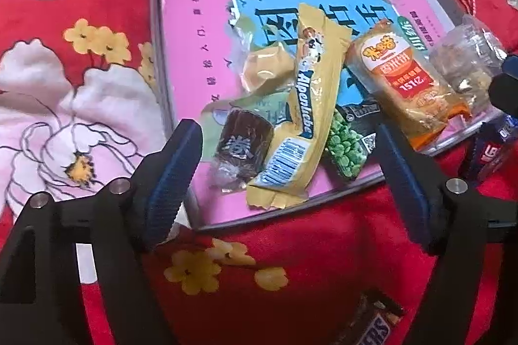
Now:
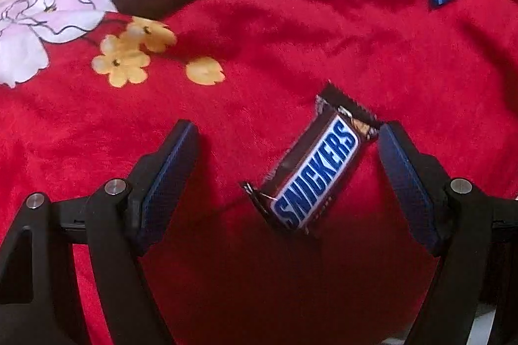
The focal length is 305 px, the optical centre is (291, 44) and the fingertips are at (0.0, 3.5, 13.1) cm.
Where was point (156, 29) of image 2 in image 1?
[238, 255]
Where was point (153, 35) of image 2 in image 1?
[233, 259]
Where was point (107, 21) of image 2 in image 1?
[183, 241]
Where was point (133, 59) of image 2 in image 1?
[205, 268]
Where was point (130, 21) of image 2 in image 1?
[210, 246]
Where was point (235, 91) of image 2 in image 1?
[295, 295]
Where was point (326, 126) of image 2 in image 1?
[368, 324]
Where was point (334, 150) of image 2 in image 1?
[373, 339]
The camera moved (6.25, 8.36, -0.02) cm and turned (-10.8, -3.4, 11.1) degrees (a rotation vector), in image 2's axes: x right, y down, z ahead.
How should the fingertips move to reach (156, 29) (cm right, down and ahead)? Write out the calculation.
In image 1: (238, 255)
Lens distortion: too large to triangulate
Estimated depth ≈ 13.2 cm
Right of the camera ≈ -6.3 cm
Down from the camera ≈ -0.7 cm
From the fingertips = (right, down, depth) − fingertips = (-6.3, -0.7, 13.2) − (0.0, 3.5, 13.1) = (-6.3, -4.2, 0.1) cm
Between the fingers? no
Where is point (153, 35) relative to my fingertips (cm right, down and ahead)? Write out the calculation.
In image 1: (233, 259)
Lens distortion: too large to triangulate
Estimated depth ≈ 13.2 cm
Right of the camera ≈ -6.5 cm
Down from the camera ≈ -0.5 cm
From the fingertips = (right, down, depth) − fingertips = (-6.5, -0.5, 13.2) − (0.0, 3.5, 13.1) = (-6.5, -4.0, 0.1) cm
Between the fingers? no
